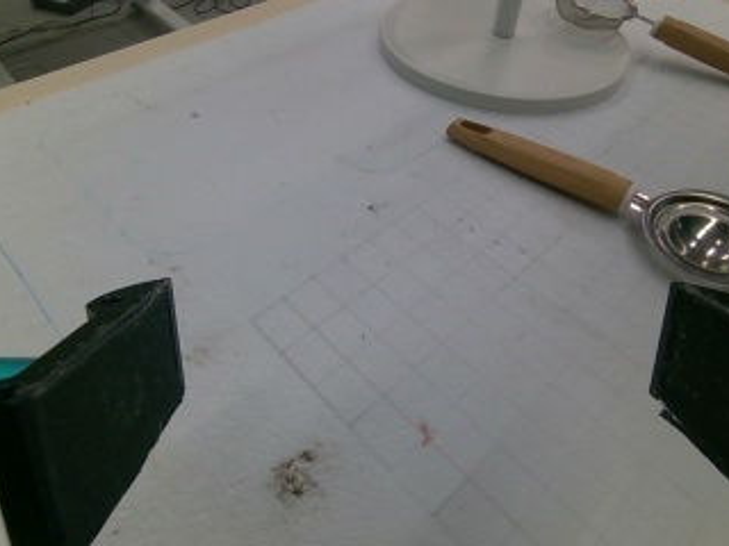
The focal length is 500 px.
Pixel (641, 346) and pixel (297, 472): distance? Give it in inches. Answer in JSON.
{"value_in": 6.7}
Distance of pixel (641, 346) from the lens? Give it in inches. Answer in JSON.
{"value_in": 9.3}
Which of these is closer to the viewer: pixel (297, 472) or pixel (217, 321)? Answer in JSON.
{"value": "pixel (297, 472)"}
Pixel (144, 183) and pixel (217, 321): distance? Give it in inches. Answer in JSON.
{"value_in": 4.7}
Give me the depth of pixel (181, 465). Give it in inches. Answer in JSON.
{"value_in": 7.7}
